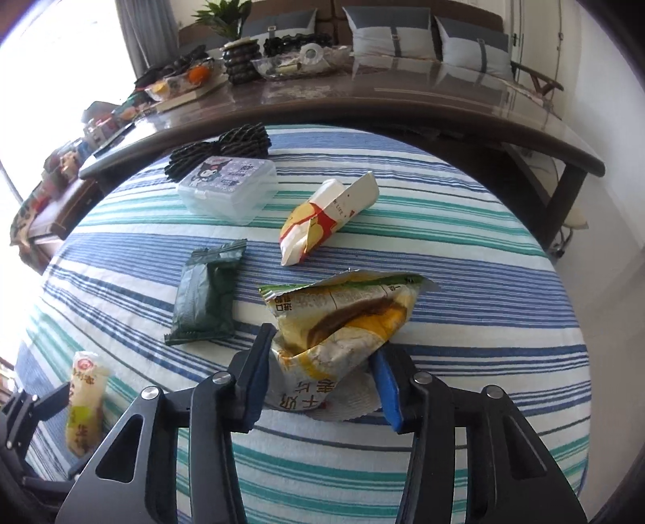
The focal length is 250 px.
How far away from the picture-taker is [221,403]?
66mm

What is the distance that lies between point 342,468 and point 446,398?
0.232ft

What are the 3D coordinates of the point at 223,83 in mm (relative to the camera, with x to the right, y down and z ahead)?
(-283, -536, 542)

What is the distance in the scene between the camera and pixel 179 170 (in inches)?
8.87

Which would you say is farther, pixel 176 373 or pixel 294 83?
pixel 294 83

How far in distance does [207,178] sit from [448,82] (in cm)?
55.8

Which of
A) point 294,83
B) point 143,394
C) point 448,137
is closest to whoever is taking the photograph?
point 143,394

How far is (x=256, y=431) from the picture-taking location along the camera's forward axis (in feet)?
0.352

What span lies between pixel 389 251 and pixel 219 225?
0.143 m

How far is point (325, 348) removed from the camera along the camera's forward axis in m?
0.092

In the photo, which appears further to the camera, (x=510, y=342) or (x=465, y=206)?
(x=465, y=206)

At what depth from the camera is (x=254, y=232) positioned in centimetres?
19.3

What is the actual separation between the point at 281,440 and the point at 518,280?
188 millimetres

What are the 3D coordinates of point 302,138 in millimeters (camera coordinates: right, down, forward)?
(-23, -164, 289)

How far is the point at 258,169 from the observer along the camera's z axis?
195 millimetres

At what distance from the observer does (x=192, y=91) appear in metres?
0.464

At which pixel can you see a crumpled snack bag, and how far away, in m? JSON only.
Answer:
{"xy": [343, 323], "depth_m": 0.099}

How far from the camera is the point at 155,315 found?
0.508 feet
